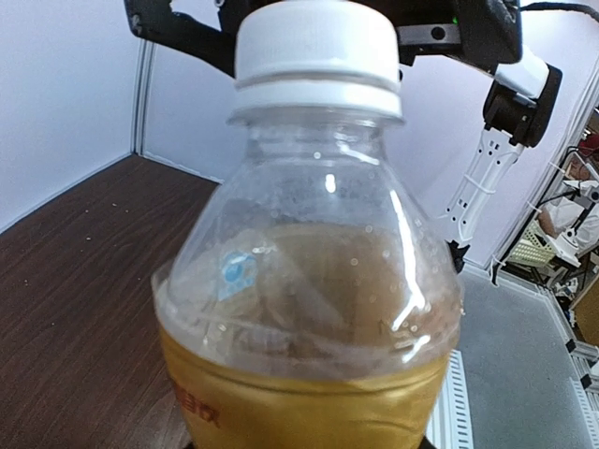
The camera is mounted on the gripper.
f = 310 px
What depth does the camera see the surface at [178, 126] at? -> 73.2 centimetres
Length of the straight line joining the surface at [178, 126] and the surface at [577, 282]? -> 376.3 centimetres
Let me know how far beyond the surface at [78, 365] the surface at [454, 89] sits along the viewing direction. -> 28.5 centimetres
Is the surface at [194, 215] at less than 30 centimetres from the camera? True or false? -> false
Next, the distance between the surface at [78, 365] and the surface at [73, 35]. -> 58.4 centimetres
Depth check: which is nearer the camera, the surface at [495, 265] or the surface at [73, 35]? -> the surface at [73, 35]
From where this photo was taken, how far away is the surface at [577, 282]? -> 250.1 centimetres
